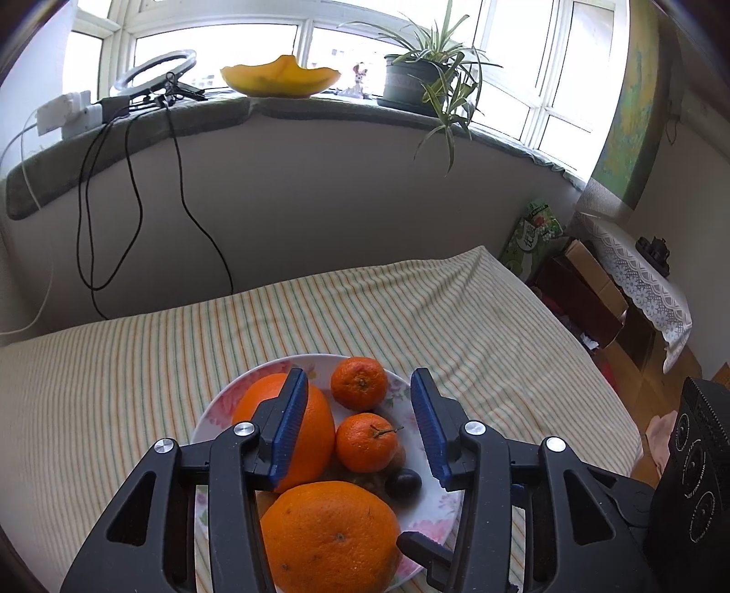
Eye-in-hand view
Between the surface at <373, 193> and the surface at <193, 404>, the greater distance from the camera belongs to the surface at <373, 193>.
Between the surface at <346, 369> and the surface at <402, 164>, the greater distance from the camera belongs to the surface at <402, 164>.
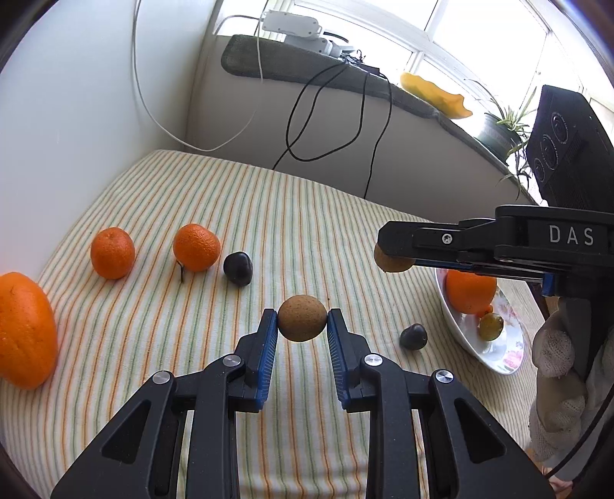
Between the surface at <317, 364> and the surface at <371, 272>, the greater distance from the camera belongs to the surface at <371, 272>.
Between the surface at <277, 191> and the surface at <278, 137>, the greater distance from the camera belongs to the surface at <278, 137>.
